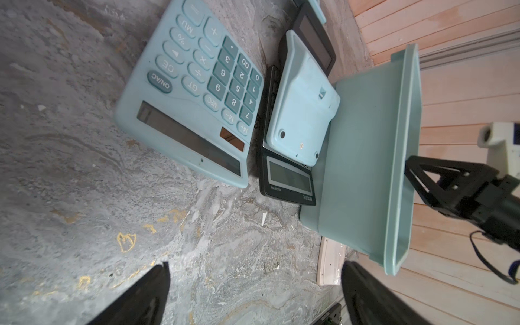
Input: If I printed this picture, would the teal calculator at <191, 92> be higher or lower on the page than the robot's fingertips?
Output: higher
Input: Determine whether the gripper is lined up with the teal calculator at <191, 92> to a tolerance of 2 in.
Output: no
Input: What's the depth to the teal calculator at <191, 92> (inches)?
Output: 5.9 in
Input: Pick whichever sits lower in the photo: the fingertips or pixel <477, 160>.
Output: the fingertips
